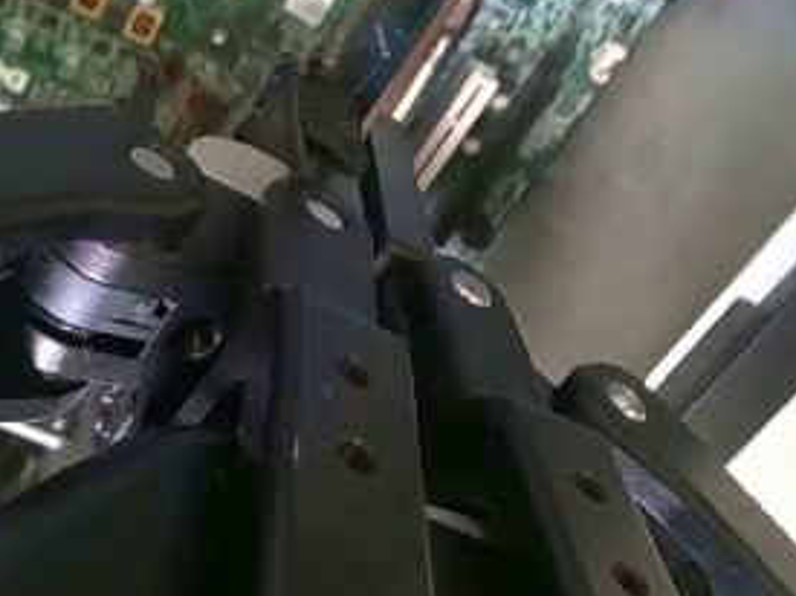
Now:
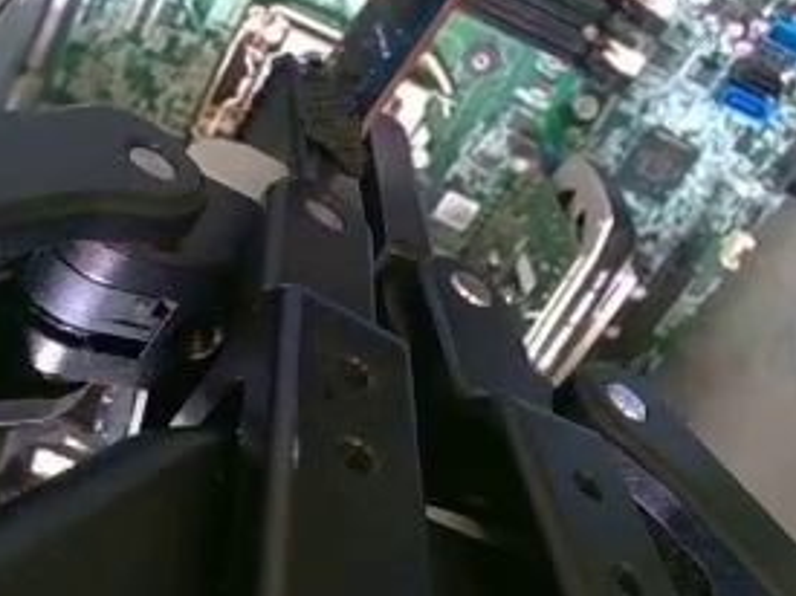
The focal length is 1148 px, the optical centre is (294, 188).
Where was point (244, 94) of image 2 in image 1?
out of view
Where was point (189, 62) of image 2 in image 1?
out of view
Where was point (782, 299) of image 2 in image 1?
[650, 110]
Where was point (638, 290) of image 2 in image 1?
[499, 99]
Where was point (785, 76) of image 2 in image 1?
out of view
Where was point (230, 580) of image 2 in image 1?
on the gripper
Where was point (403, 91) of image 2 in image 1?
out of view
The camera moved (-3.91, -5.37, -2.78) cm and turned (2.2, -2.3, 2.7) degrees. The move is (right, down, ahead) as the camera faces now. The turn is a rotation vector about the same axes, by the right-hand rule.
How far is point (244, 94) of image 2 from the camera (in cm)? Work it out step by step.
Same point in image 1: out of view, so can't triangulate
Estimated depth ≈ 37.3 cm
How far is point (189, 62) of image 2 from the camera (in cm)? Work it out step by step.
Same point in image 1: out of view, so can't triangulate
Estimated depth ≈ 37.2 cm
